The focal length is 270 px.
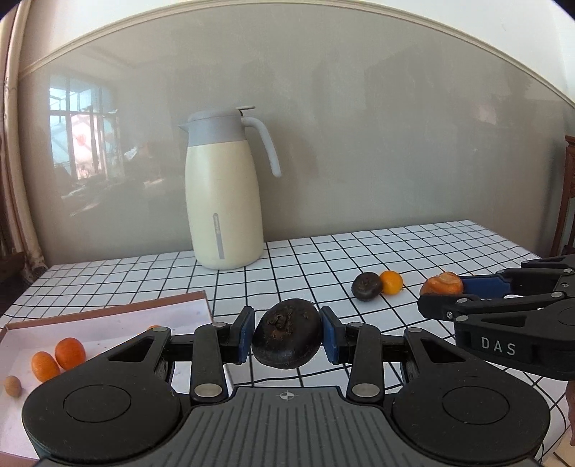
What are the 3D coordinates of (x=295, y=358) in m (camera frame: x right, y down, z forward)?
(0.004, 0.052, 0.119)

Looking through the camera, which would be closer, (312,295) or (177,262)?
(312,295)

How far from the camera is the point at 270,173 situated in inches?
21.83

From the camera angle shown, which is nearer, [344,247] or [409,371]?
[409,371]

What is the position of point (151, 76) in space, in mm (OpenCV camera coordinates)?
(-288, -366, 434)

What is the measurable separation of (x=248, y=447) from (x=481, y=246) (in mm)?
624

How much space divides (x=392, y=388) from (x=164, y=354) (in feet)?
0.718

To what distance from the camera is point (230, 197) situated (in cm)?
42.3

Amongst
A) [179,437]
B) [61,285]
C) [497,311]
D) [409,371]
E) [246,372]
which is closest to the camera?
[179,437]

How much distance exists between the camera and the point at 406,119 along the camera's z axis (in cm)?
54.7

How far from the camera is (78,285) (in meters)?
0.422

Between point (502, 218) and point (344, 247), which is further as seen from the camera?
point (502, 218)

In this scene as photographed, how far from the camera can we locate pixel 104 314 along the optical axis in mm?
276

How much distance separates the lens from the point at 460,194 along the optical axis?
0.641m

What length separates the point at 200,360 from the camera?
0.247 ft

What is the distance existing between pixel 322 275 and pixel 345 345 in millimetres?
337

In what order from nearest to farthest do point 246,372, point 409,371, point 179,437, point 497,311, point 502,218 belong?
point 179,437
point 409,371
point 497,311
point 246,372
point 502,218

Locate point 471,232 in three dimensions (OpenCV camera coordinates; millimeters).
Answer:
(464, -39, 560)

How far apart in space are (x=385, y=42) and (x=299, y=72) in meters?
0.238

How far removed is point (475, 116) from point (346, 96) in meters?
0.416

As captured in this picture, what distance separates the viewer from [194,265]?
487 millimetres

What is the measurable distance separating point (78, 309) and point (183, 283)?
0.202 meters

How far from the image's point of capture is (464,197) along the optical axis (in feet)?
2.120
